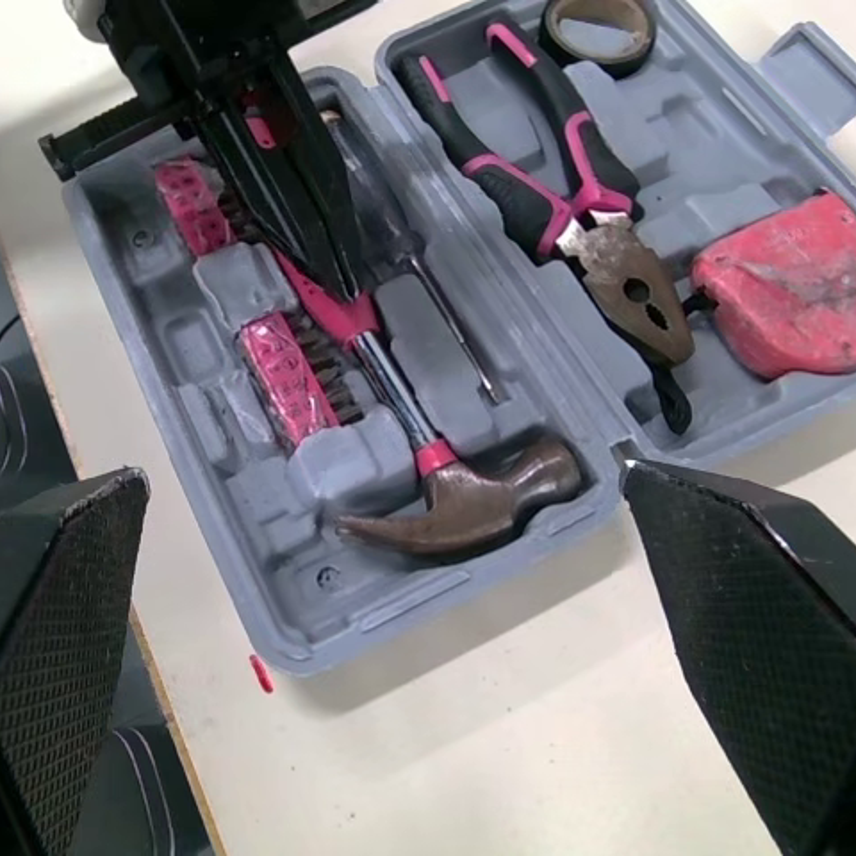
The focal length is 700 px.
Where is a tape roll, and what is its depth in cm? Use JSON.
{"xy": [630, 54], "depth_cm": 26.9}
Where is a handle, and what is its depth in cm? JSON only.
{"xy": [534, 214], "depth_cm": 24.3}
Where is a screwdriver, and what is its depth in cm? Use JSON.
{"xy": [384, 222], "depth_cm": 25.4}
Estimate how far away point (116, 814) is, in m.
0.34
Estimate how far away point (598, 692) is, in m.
0.20
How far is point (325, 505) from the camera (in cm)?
21.5
